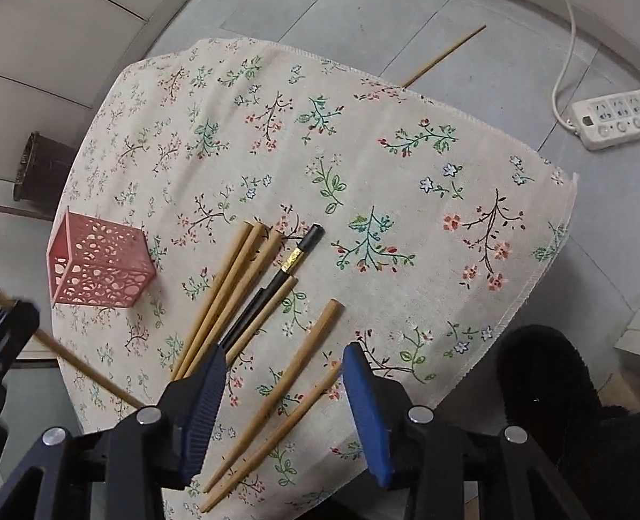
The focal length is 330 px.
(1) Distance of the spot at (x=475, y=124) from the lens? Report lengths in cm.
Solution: 20.8
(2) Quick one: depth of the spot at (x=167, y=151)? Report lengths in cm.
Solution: 35.5
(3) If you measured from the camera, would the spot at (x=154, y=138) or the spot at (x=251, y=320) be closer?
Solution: spot at (x=251, y=320)
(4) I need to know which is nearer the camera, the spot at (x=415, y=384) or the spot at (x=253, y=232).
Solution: spot at (x=415, y=384)
